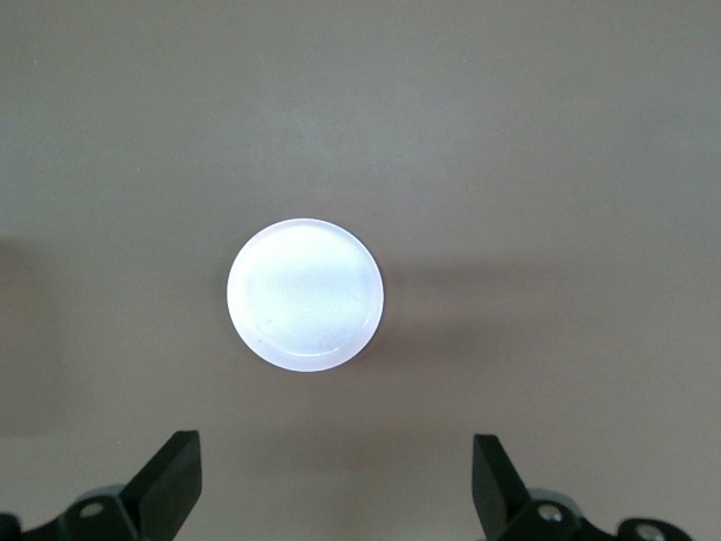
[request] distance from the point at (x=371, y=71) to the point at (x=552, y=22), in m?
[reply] about 0.209 m
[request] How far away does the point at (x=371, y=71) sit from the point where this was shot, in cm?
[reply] about 52.6 cm
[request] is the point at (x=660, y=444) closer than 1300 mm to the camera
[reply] yes
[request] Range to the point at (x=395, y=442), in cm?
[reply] about 58.7 cm
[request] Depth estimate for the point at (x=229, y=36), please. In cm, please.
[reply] about 52.5 cm
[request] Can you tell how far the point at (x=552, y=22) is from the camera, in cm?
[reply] about 51.1 cm
